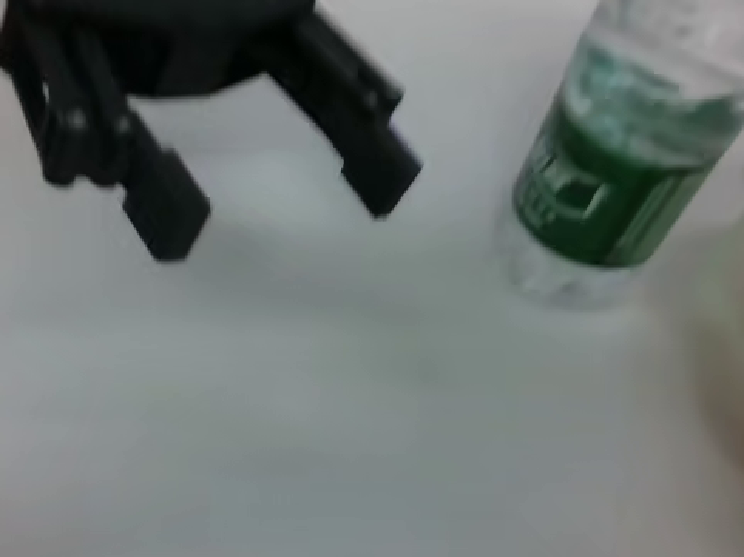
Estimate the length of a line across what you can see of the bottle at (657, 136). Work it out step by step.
Actual size ≈ 5.5 cm
Endpoints: (561, 86), (713, 166)
Size in pixels = √((713 − 561)² + (166 − 86)²) = 172 px
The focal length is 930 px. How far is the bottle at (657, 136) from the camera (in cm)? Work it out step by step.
Distance from the camera = focal length × actual size ÷ size in pixels = 930 × 5.5 ÷ 172 = 29.7 cm
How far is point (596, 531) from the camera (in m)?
0.32
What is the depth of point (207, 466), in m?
0.31
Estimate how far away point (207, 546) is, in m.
0.29
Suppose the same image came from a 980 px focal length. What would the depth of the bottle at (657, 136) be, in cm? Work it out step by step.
Distance from the camera = focal length × actual size ÷ size in pixels = 980 × 5.5 ÷ 172 = 31.3 cm
